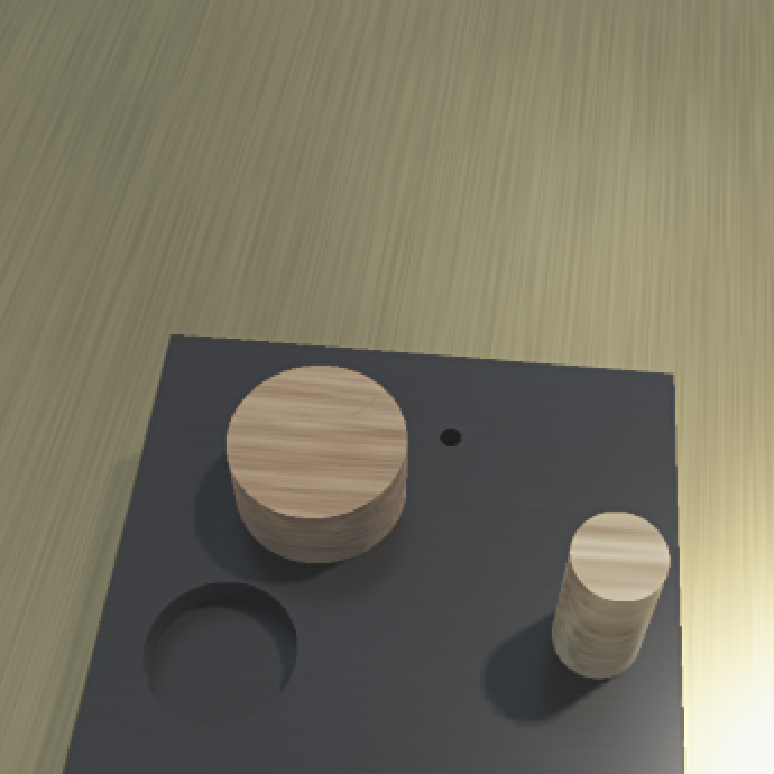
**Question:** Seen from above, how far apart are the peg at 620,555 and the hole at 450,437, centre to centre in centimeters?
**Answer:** 5.6

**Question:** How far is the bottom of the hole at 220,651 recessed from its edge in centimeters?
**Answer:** 0.8

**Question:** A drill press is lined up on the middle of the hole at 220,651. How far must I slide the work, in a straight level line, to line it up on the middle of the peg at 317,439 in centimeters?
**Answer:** 4.2

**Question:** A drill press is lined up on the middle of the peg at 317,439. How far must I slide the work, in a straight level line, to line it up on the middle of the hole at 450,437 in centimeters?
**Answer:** 3.1

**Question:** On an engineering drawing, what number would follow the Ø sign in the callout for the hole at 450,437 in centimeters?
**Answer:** 0.5

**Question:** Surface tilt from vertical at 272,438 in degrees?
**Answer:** 90

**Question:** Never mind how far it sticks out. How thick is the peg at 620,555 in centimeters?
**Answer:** 1.8

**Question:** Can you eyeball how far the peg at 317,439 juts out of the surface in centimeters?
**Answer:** 2.0

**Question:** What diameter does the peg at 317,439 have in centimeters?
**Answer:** 3.7

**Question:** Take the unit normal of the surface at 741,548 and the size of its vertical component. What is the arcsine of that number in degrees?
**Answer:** 90

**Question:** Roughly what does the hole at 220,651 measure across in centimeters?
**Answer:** 3.1

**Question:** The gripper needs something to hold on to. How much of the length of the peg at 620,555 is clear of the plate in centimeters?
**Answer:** 3.6

